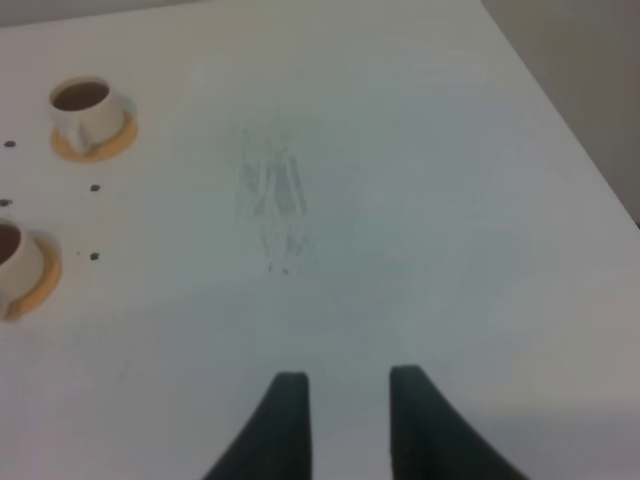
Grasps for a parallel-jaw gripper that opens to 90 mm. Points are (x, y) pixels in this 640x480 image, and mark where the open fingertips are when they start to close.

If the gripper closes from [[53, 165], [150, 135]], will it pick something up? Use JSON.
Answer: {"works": false, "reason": "slips"}

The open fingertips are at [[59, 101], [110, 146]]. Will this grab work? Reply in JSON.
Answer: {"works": true}

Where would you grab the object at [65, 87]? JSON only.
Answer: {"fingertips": [[43, 134], [135, 106]]}

